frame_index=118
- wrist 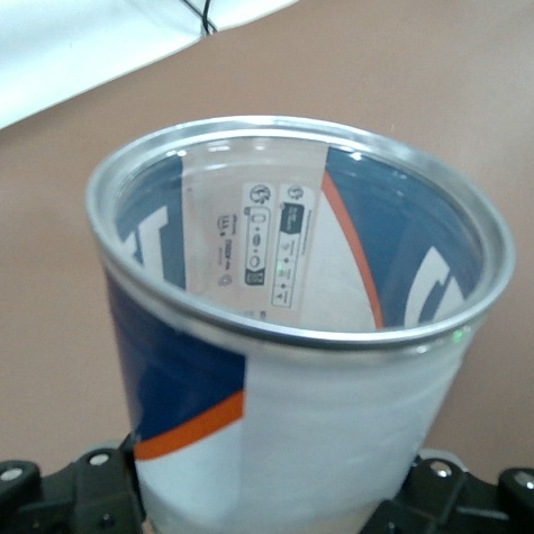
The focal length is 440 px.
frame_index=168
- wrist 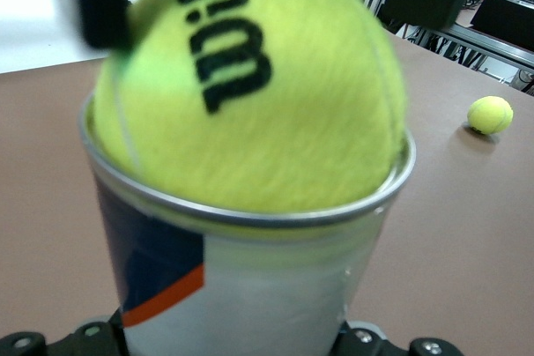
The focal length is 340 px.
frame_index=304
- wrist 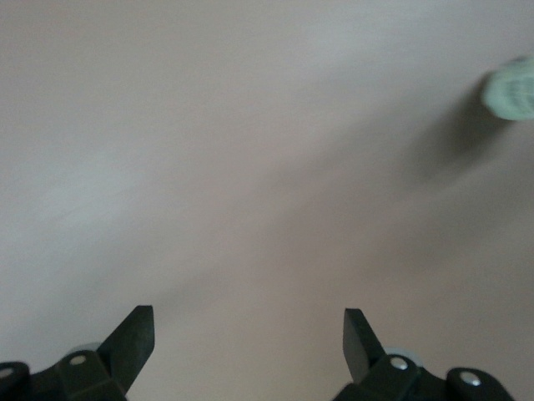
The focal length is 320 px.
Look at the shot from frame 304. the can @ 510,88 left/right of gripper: Right
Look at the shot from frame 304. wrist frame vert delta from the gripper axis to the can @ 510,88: Up by 184 mm
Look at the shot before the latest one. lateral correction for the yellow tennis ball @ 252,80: Right by 10 mm
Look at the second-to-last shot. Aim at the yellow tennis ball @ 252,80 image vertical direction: Up
